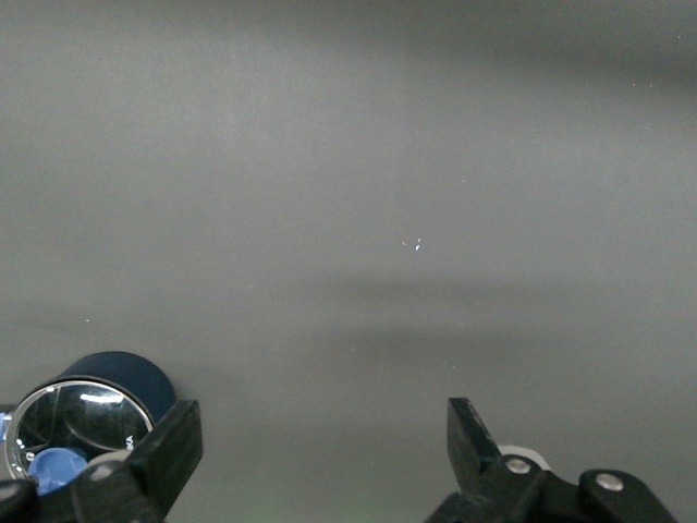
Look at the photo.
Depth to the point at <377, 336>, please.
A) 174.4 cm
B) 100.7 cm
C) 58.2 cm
C
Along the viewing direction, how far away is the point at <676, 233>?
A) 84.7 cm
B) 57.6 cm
B
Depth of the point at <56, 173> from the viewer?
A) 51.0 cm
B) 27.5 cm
A
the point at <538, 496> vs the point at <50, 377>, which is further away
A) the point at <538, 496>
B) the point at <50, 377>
B
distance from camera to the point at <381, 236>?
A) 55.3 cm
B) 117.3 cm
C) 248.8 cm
A
